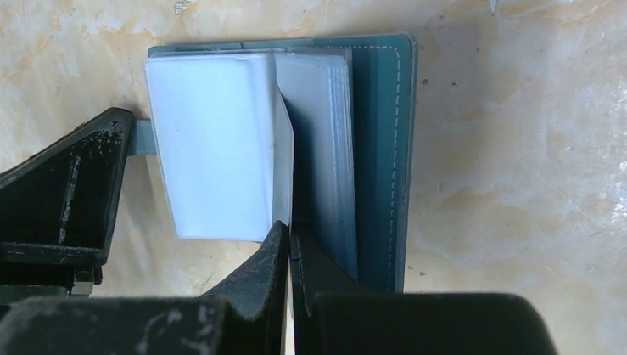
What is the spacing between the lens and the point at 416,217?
0.155m

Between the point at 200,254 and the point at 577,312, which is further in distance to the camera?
the point at 200,254

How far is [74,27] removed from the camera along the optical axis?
22.0 centimetres

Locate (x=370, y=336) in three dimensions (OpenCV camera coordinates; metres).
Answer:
(0.005, 0.014, 0.031)

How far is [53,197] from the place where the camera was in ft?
0.622

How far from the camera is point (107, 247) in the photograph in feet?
0.664

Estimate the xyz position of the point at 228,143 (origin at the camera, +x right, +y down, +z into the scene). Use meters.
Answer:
(-0.041, -0.016, 0.174)

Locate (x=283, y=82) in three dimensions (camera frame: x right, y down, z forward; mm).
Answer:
(-12, -37, 143)

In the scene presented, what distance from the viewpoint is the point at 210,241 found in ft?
0.743

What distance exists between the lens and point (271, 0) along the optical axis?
6.03 inches

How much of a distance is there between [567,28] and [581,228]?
0.066m

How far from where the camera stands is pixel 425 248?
0.518 ft

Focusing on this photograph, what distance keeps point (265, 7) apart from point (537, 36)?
0.103 m

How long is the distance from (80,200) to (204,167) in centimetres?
7.8

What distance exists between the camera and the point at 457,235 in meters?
0.149

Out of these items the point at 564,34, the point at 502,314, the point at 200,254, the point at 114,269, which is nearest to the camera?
the point at 502,314

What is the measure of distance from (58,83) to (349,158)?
0.238 meters

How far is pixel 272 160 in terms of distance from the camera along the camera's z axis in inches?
6.74

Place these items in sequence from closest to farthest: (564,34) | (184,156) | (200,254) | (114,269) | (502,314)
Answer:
(502,314) < (564,34) < (184,156) < (200,254) < (114,269)

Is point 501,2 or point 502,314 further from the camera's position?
point 501,2

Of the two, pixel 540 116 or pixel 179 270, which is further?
pixel 179 270

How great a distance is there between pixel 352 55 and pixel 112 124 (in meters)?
0.150
